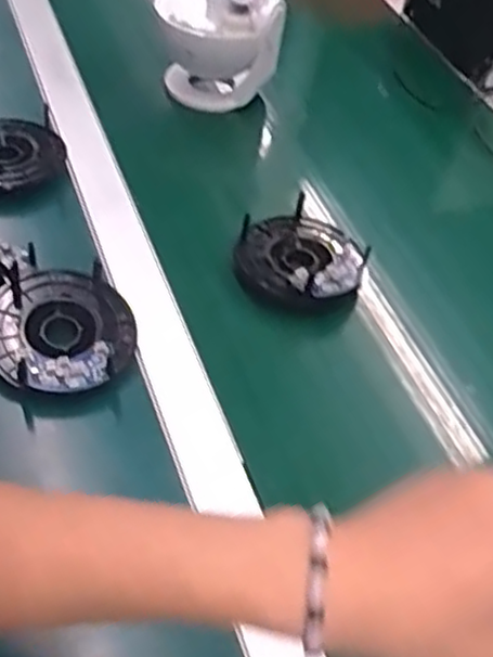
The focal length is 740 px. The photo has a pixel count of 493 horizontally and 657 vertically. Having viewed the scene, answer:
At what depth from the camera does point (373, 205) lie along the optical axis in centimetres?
102.3

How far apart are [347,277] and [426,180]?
16.68 inches

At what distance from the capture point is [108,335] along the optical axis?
50.8 centimetres

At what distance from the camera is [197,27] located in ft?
2.44

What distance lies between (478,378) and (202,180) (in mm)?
445

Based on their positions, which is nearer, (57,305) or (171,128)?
(57,305)

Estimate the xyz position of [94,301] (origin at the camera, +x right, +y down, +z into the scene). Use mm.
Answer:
(-109, -18, 526)

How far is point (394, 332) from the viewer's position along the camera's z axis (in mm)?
575

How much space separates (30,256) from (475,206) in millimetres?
597

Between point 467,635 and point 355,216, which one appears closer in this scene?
point 467,635

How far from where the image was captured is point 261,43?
736 mm

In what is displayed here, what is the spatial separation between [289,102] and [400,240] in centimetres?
37.5

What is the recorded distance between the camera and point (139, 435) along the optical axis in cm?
51.1

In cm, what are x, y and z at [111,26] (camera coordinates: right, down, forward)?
(-21.1, -45.2, 118.8)

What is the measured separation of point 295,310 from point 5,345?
0.708ft

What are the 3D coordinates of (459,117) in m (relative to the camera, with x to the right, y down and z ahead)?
(0.233, -0.228, 0.900)

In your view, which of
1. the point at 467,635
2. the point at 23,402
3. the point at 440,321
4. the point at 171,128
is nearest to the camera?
the point at 467,635

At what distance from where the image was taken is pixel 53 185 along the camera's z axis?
637 mm

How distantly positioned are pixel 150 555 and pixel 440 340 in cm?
81.9

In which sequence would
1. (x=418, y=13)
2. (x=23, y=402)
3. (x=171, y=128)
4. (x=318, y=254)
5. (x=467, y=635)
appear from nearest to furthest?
(x=467, y=635) < (x=23, y=402) < (x=318, y=254) < (x=171, y=128) < (x=418, y=13)

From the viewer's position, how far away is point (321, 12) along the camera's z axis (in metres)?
1.15

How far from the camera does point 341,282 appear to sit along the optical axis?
1.888 feet

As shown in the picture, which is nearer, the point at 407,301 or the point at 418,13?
the point at 418,13
